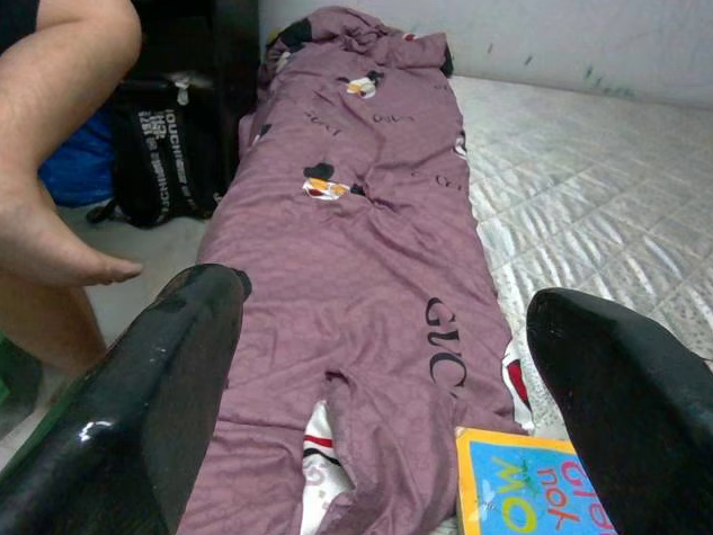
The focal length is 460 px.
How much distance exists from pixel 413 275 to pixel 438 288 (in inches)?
1.54

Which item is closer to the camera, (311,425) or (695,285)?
(311,425)

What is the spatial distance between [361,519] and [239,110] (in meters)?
1.112

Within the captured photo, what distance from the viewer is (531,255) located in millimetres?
712

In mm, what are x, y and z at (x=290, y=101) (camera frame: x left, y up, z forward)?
(144, 359, 987)

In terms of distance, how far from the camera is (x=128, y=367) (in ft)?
0.200

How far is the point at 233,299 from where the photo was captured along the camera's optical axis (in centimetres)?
9.5

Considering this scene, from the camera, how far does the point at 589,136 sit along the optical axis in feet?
3.604

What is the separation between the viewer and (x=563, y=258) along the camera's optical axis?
2.343ft

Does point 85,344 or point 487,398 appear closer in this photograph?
point 487,398

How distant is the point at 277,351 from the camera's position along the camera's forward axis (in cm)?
50.5

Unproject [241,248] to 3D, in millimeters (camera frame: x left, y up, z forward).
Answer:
(162, 27, 643)

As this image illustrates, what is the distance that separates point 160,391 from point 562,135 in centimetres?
119.5

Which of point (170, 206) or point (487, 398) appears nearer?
point (487, 398)

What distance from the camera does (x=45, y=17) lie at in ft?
2.097

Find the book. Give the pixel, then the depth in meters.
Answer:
(532, 493), 0.415 meters

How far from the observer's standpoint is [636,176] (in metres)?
0.968

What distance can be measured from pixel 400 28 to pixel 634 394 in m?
1.398
